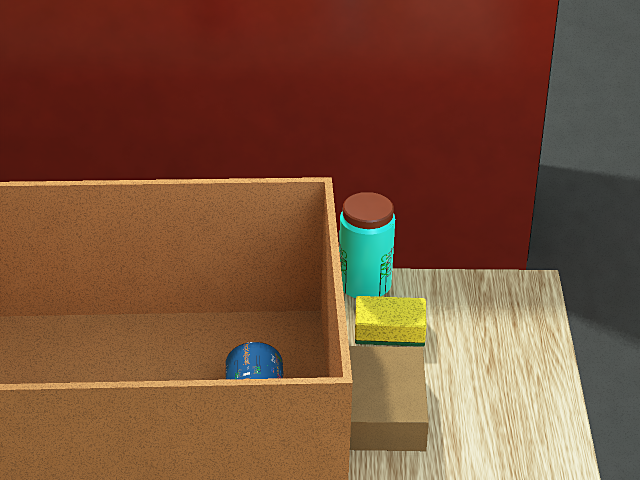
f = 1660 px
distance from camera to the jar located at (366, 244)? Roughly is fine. 2.2 metres.
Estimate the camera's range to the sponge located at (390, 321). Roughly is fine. 2.2 metres.
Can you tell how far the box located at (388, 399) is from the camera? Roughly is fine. 2.1 metres.
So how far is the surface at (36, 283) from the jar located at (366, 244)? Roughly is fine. 0.4 metres.
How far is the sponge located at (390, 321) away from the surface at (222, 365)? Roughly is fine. 0.2 metres.
